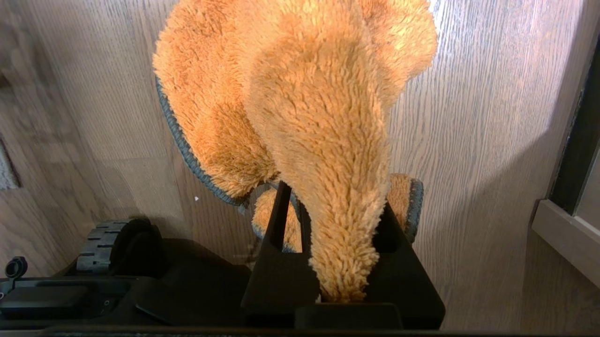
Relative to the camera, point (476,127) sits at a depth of 464 mm.
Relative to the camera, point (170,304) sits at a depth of 366 mm.
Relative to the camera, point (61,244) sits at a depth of 573 mm.
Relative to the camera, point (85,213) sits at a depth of 543 mm.
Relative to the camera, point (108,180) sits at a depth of 515 mm.
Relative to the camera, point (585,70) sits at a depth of 424 mm.
